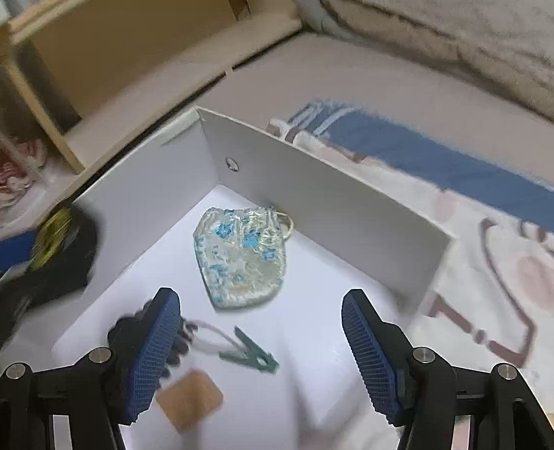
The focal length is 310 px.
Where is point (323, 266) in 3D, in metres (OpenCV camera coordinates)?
(0.045, 0.040, 0.296)

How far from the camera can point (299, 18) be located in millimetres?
698

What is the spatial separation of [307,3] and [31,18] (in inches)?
23.54

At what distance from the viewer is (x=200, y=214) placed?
0.351 m

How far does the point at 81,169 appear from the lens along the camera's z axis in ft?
1.464

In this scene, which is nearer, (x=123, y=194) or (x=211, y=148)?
(x=123, y=194)

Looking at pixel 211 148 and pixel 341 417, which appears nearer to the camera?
pixel 341 417

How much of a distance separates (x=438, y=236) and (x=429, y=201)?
14.0 centimetres

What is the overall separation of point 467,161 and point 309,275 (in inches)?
9.88

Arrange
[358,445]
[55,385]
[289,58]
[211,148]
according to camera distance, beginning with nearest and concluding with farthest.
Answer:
[55,385] → [358,445] → [211,148] → [289,58]

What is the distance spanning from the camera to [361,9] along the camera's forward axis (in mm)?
529

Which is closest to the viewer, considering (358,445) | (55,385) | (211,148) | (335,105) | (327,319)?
(55,385)

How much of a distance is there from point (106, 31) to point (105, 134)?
11.76 inches

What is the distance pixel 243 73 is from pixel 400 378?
24.78 inches

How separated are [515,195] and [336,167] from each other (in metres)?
0.249

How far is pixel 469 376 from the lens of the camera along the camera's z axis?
0.069 meters

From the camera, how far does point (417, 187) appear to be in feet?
1.034

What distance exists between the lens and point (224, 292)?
286mm

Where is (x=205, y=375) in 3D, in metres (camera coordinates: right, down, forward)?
(-0.061, 0.132, 0.242)

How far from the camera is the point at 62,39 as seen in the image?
469 mm

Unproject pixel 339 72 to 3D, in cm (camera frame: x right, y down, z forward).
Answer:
(12.2, -29.3, 53.5)

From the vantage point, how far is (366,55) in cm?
56.5

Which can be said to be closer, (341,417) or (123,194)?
(341,417)
